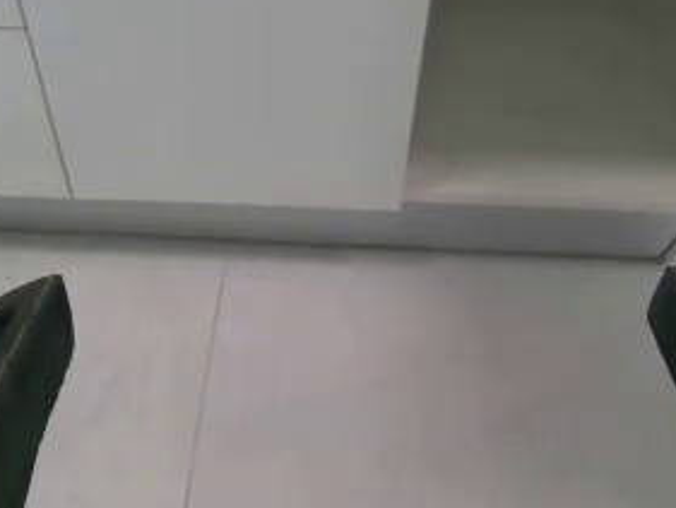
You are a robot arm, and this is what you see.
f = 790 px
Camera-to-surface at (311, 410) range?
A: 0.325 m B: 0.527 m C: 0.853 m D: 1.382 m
C: 0.853 m
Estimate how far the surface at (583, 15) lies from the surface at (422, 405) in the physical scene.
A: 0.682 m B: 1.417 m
A: 0.682 m
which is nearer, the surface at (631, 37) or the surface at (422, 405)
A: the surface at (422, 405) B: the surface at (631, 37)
A: the surface at (422, 405)
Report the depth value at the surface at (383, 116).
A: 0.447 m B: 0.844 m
B: 0.844 m
